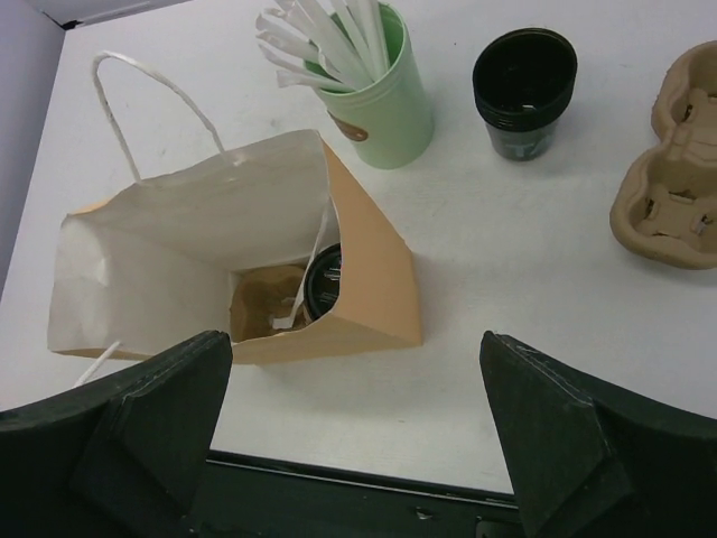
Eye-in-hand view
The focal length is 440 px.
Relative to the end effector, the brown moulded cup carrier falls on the right.
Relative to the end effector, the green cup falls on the right.
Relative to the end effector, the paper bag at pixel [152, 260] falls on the left.
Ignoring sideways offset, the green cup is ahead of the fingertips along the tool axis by 33 cm.
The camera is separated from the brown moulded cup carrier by 41 cm.
